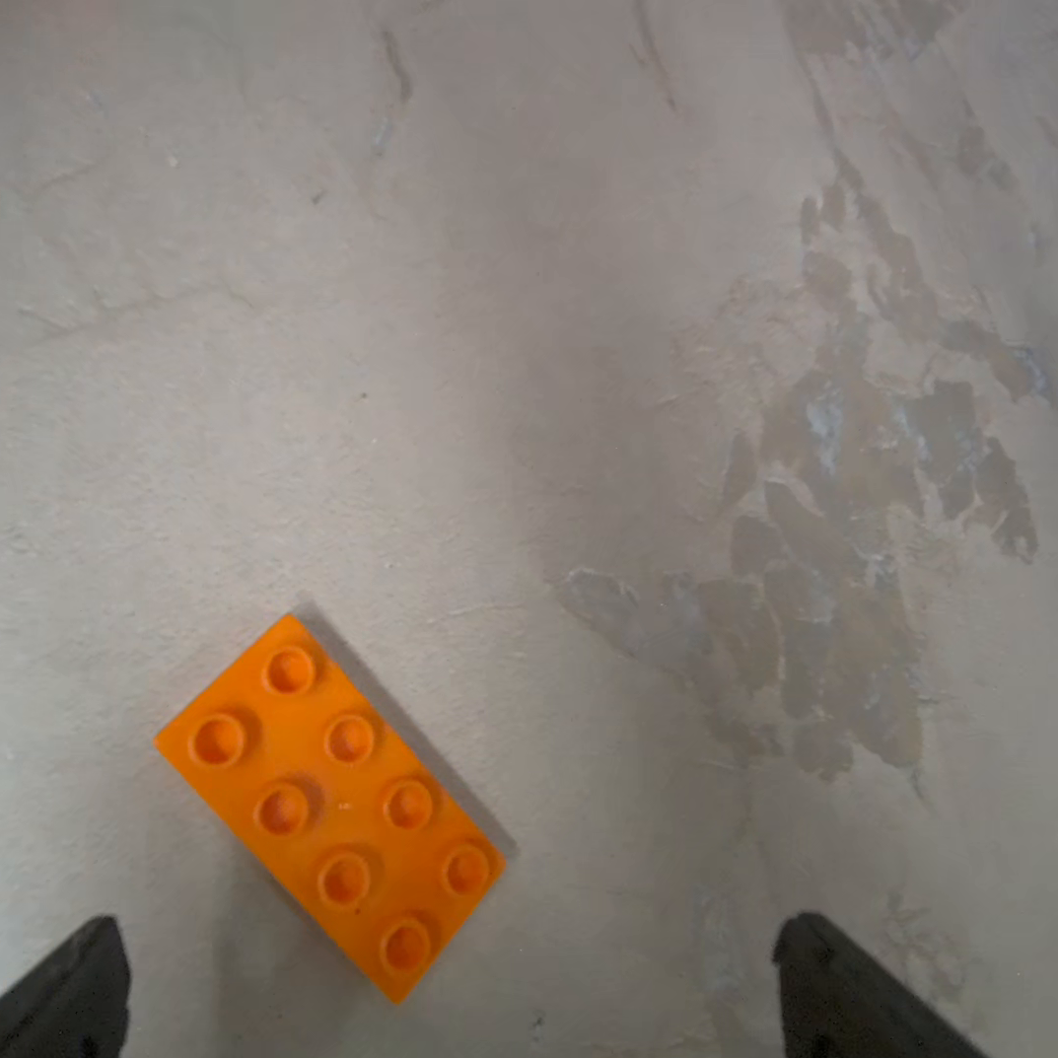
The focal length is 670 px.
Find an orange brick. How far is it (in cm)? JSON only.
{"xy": [283, 745], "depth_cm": 12.3}
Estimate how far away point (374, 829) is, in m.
0.125
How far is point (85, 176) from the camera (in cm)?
13.4
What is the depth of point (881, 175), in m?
0.218
